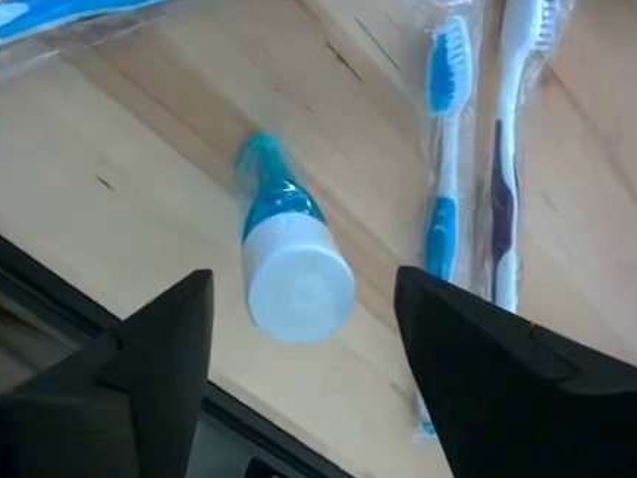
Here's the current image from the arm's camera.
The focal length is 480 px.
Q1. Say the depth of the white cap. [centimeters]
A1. 9.8

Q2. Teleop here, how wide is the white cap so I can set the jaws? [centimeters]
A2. 2.2

